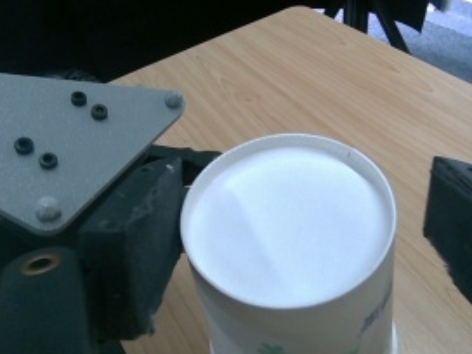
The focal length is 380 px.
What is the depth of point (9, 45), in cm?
105.4
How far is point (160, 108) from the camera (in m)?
0.121
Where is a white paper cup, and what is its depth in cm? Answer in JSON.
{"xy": [288, 214], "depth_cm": 9.6}
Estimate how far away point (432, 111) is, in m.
0.391
